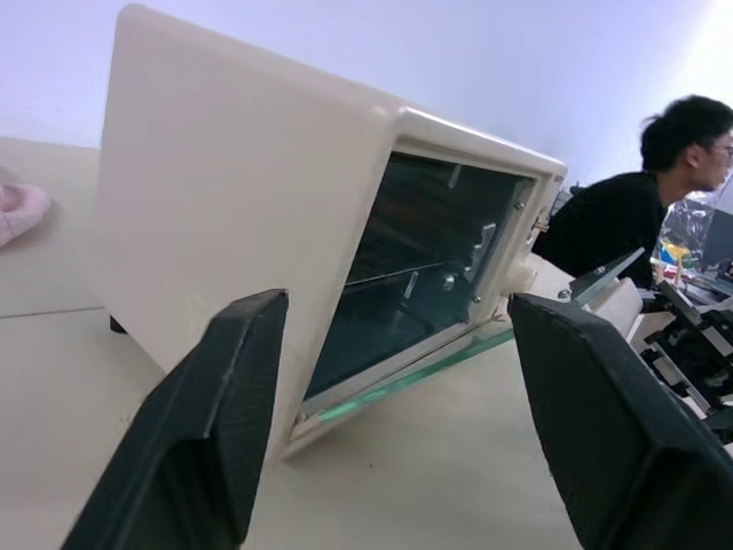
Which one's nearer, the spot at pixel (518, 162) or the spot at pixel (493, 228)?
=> the spot at pixel (518, 162)
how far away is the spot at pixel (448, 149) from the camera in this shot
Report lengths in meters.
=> 0.204 meters
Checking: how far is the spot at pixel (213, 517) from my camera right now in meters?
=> 0.064 meters
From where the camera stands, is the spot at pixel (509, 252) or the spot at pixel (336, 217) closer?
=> the spot at pixel (336, 217)
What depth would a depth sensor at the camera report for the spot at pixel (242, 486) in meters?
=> 0.069 meters
